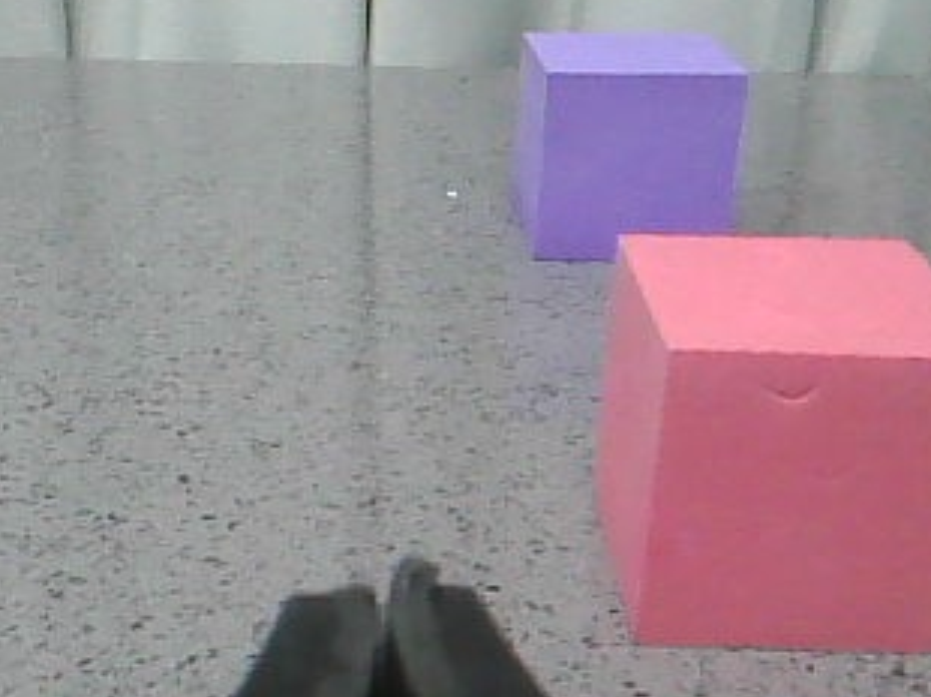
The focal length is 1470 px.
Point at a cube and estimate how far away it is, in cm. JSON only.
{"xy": [806, 389], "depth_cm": 24.9}
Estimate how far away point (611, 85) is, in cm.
43.7
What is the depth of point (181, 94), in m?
0.65
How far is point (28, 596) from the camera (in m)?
0.28
